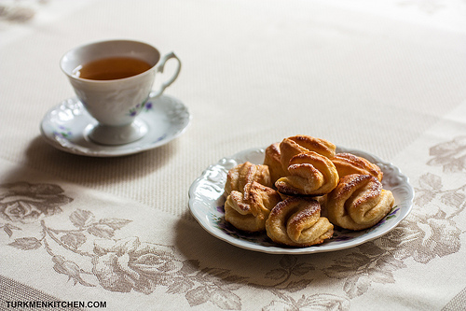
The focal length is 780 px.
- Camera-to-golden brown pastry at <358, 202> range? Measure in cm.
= 61
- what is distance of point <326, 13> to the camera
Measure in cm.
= 110
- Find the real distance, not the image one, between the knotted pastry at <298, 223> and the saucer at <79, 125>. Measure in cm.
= 32
